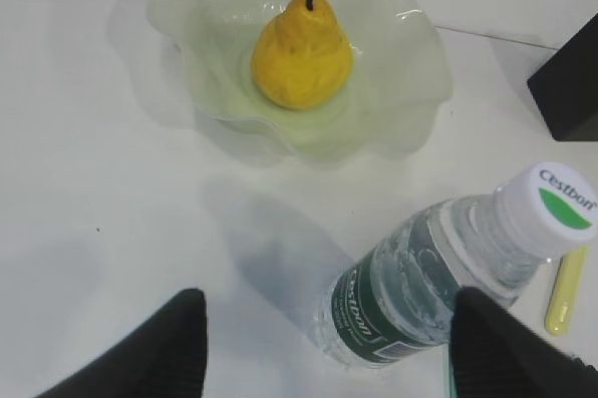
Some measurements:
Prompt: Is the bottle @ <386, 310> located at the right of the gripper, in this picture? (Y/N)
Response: Y

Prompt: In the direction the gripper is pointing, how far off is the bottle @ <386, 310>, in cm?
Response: about 10 centimeters

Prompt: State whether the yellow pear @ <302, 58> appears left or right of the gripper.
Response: left

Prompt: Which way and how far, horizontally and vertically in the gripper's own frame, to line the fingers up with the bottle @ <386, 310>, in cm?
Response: 3 centimeters to the right and 6 centimeters down

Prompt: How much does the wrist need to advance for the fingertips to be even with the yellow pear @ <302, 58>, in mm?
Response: about 240 millimeters

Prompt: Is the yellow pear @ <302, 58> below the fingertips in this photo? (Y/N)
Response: N

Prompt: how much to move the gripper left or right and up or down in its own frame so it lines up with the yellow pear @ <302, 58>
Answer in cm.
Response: 2 centimeters to the left and 4 centimeters up

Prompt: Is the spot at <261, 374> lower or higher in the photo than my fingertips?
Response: lower

